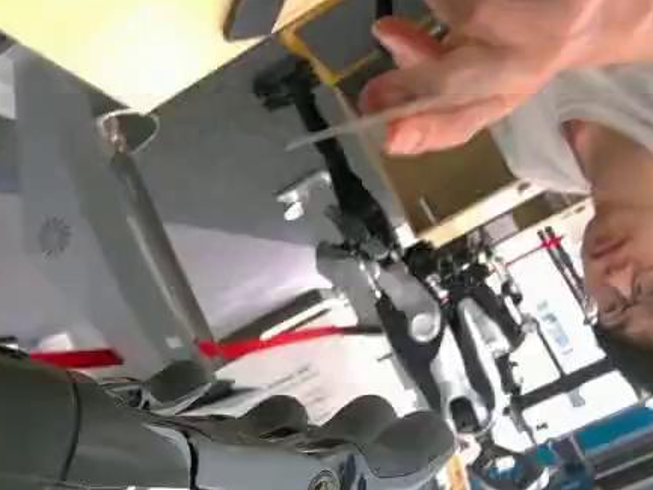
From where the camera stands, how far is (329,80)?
2.676 meters

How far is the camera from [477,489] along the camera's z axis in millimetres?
2241

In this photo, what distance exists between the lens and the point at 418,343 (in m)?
2.001

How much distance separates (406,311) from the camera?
2.013m

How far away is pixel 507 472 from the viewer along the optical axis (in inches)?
85.50

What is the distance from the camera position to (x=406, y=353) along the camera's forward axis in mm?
2033
